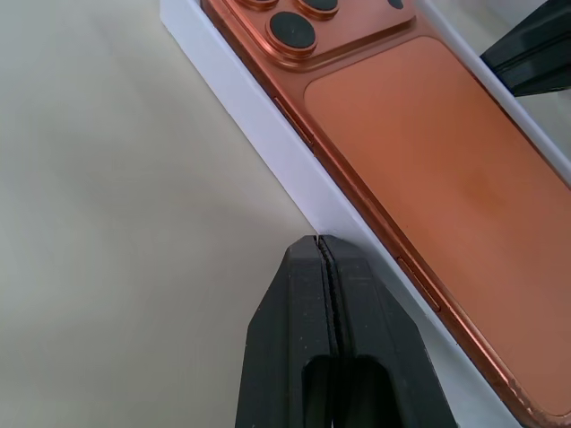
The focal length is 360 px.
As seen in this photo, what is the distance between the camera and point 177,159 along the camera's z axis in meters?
0.10

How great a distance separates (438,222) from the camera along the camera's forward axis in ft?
0.29

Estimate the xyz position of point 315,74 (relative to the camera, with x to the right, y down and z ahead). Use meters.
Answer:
(0.008, -0.037, 0.095)

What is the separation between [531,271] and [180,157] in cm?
10.2

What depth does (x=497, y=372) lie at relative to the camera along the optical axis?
7.9cm

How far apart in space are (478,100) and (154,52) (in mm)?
106

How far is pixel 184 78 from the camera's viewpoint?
115mm

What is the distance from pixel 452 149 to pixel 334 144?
3.7cm

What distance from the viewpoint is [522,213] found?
100mm

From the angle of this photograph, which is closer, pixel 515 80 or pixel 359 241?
pixel 359 241

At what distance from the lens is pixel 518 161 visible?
4.25 inches

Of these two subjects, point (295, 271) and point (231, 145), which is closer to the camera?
point (295, 271)

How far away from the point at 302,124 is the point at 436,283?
0.05 meters

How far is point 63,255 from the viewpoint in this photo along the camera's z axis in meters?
0.09

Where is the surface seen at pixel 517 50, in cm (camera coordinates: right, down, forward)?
(8.4, -5.9, 12.6)

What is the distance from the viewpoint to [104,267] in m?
0.09

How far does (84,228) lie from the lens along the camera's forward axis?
0.291 ft

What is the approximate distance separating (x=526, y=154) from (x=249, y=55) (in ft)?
0.30

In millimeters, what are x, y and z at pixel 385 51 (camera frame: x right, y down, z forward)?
(31, -50, 107)

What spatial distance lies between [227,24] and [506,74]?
0.339ft
